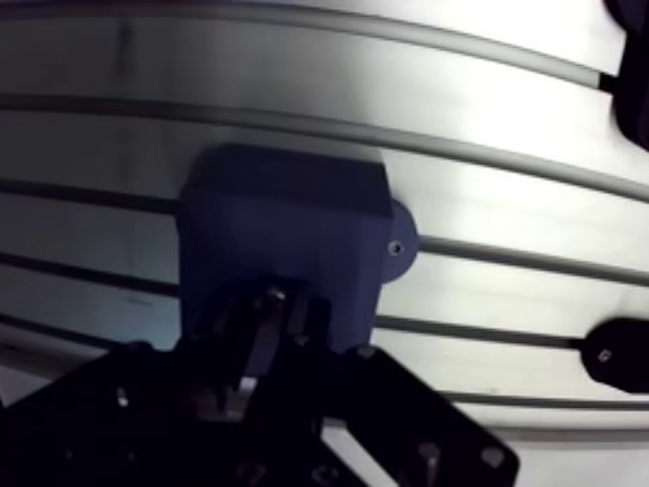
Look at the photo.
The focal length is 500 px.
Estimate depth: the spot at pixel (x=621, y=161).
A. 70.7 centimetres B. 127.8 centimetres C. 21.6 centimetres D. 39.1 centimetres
C
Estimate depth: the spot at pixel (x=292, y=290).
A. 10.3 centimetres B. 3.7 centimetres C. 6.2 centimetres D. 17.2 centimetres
D
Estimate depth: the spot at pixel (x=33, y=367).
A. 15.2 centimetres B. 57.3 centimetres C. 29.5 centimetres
C
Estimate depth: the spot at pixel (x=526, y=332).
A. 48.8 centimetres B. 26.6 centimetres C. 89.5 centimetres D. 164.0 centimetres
B
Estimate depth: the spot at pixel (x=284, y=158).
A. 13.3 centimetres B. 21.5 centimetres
B
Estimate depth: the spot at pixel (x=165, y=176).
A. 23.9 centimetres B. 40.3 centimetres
A
